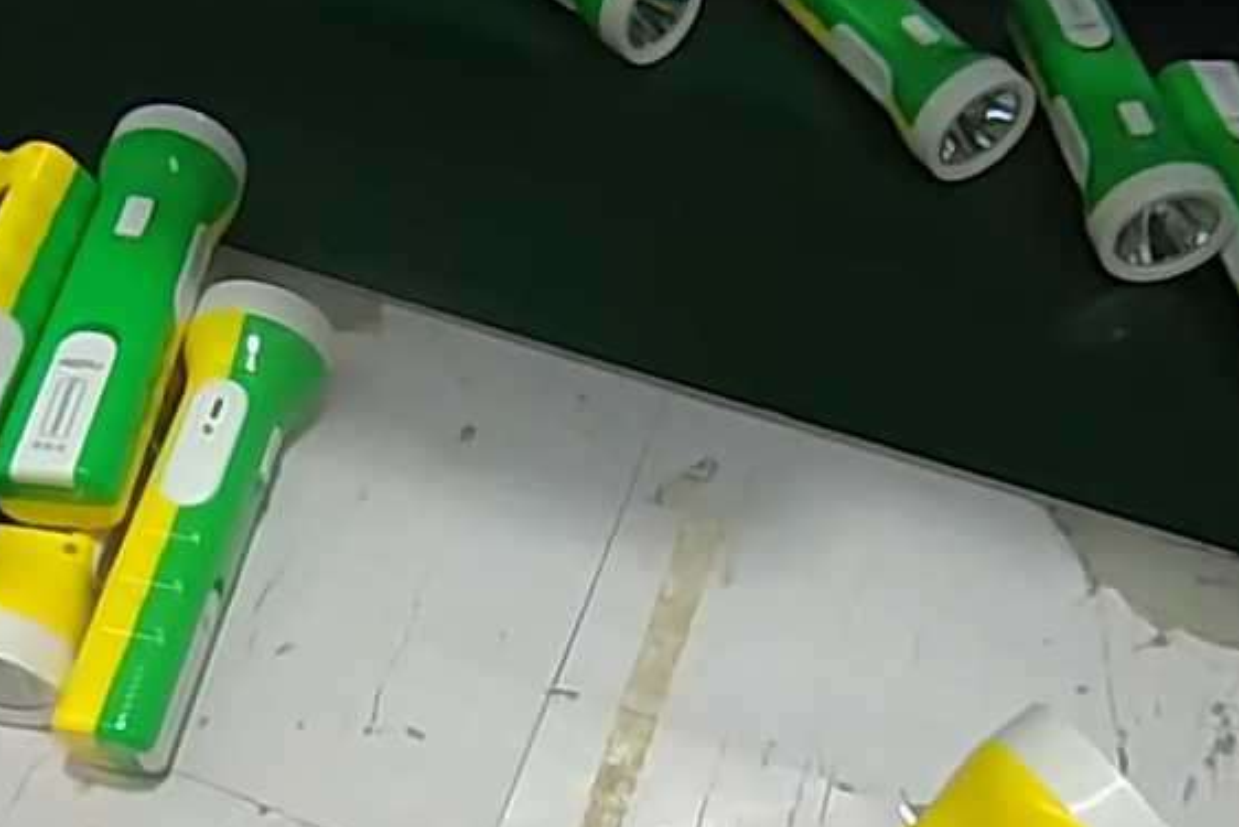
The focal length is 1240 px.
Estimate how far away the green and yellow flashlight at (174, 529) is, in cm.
42.5
